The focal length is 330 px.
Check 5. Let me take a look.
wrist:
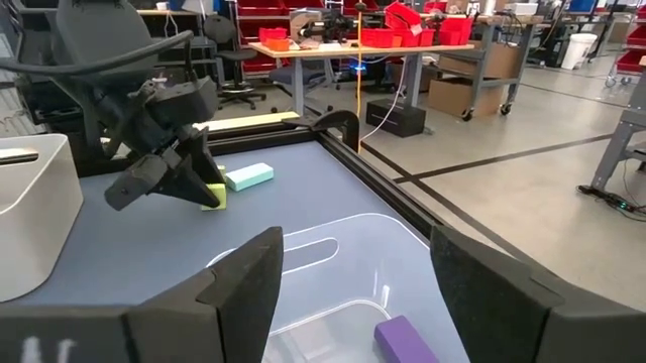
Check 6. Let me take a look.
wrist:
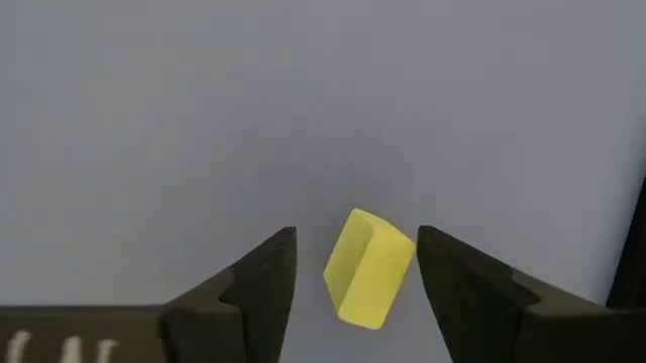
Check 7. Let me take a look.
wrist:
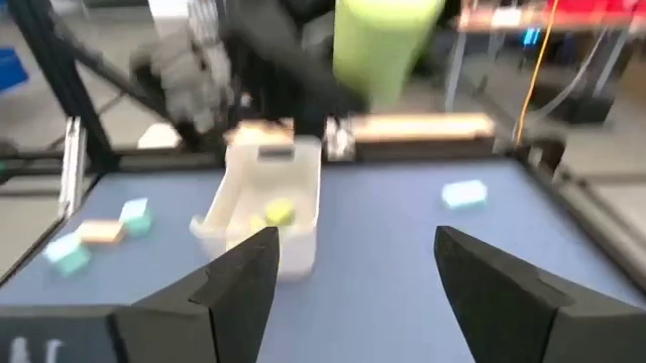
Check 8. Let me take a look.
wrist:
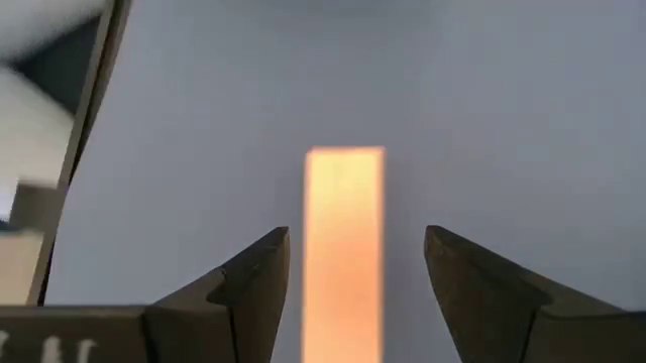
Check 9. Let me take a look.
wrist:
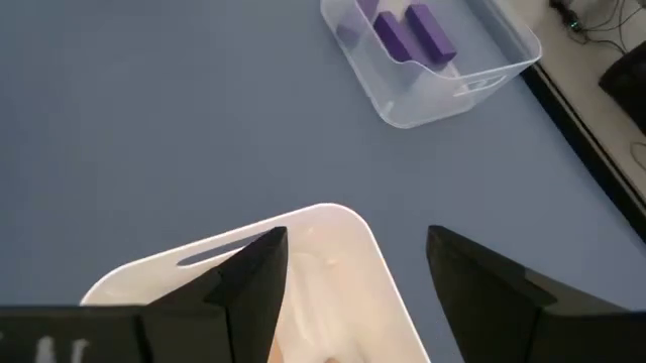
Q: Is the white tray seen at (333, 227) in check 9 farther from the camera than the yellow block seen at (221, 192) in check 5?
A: no
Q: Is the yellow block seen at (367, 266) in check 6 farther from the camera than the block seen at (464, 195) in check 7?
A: no
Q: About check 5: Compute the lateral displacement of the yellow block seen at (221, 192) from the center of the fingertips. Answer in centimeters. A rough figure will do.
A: left by 13 cm
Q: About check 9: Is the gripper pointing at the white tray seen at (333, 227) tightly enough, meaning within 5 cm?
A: yes
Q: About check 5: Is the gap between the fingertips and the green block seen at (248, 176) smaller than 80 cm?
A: yes
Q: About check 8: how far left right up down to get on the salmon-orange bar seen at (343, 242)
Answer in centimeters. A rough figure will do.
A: left by 0 cm, down by 1 cm
